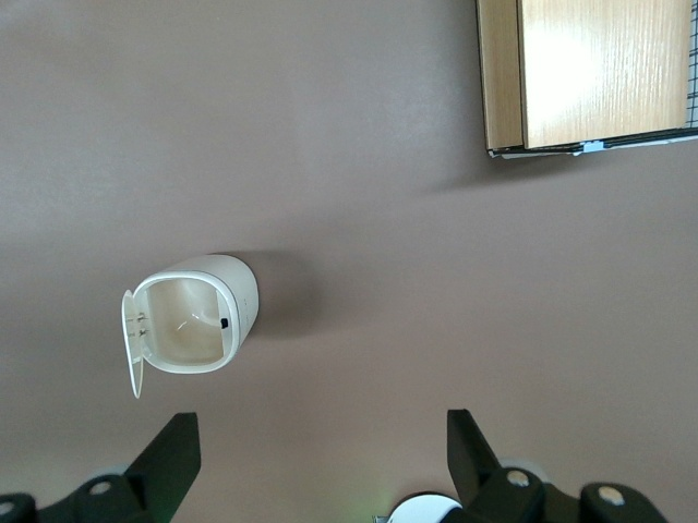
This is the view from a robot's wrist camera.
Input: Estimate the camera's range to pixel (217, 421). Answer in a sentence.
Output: It's roughly 27.2 inches from the lens.
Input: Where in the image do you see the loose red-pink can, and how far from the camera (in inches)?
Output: No loose red-pink can in view, so I can't say.
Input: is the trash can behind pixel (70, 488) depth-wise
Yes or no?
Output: no
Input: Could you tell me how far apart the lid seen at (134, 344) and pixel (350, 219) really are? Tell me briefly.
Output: Roughly 12.5 inches.
